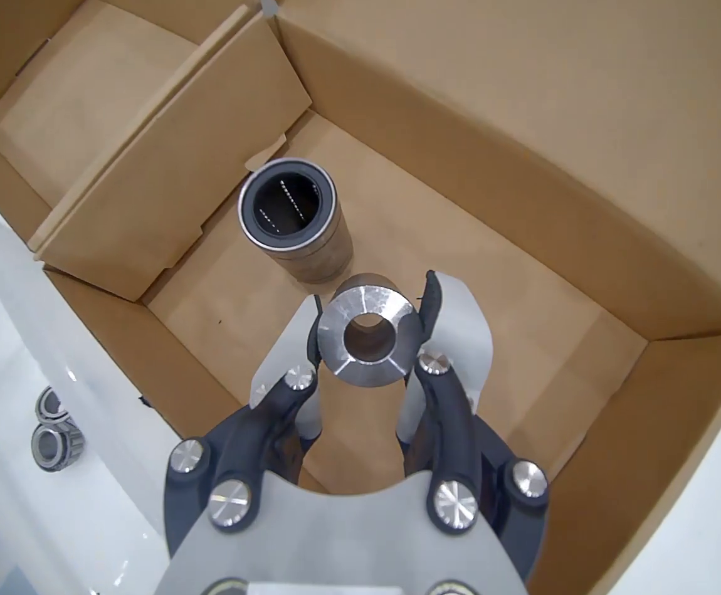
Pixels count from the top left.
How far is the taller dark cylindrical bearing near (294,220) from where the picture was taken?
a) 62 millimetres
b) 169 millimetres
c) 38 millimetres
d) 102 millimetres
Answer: b)
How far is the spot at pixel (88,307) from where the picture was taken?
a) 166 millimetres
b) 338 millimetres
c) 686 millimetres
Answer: a)
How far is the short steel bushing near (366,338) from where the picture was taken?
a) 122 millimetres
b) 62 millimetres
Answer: a)
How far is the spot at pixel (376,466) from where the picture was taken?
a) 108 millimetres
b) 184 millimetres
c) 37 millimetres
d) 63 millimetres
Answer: b)
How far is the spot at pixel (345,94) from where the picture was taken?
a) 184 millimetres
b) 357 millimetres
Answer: a)
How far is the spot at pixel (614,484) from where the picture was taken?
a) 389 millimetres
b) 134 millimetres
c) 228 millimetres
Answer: b)
